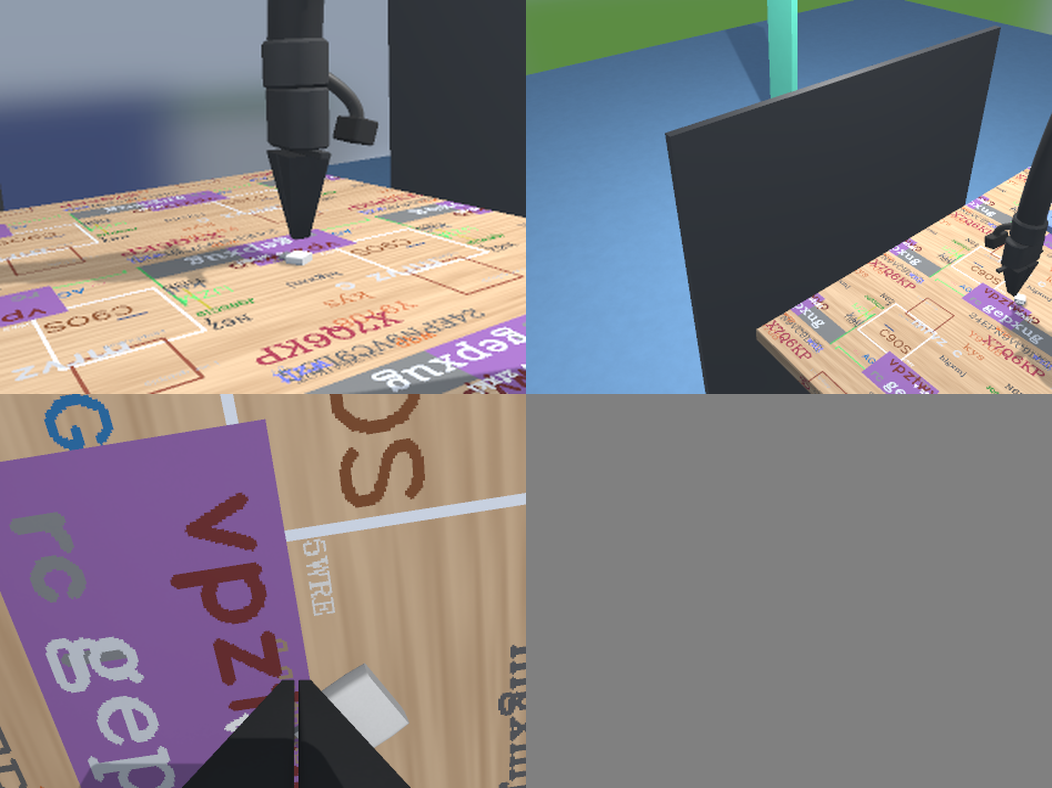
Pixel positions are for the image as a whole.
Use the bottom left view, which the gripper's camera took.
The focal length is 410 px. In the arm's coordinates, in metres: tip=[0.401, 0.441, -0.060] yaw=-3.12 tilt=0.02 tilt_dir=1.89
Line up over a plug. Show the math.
Plug: pixel (367, 705)
Going straight down, the gripper lands at: (296, 673)
Offset right in the picture ≈ 0.019 m
Offset up in the picture ≈ -0.005 m
Picture right, in the arm's axes = (cos(yaw), sin(yaw)) = (cos(-3.12), sin(-3.12)) = (-1.000, -0.022)
Picture up, in the arm's axes = (-sin(yaw), cos(yaw)) = (0.022, -1.000)
Move = offset right × picture right + offset up × picture up = 0.019 × (-1.000, -0.022) + (-0.005) × (0.022, -1.000) = (-0.019, 0.005) m
New position = tip + move = (0.401, 0.441) + (-0.019, 0.005) = (0.382, 0.446) m
Length of the move = √((-0.019)² + 0.005²) = 0.01965 m
Lined up already (within 0.02 m)? 0.01965 < 0.02, so yes
